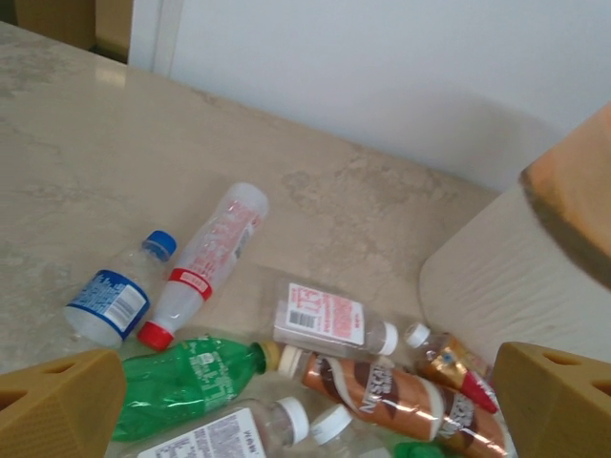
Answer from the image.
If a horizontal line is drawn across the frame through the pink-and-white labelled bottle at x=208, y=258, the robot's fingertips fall below it.
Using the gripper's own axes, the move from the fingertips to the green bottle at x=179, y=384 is 0.105 metres left, 0.183 metres down and 0.151 metres forward.
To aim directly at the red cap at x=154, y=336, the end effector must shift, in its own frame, down.
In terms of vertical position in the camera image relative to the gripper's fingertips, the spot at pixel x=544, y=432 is further down.
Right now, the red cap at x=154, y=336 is 0.286 metres from the gripper tips.
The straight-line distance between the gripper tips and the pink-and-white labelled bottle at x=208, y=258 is 0.297 metres.
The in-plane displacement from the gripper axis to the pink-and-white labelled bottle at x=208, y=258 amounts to 0.096 metres left and 0.121 metres down.
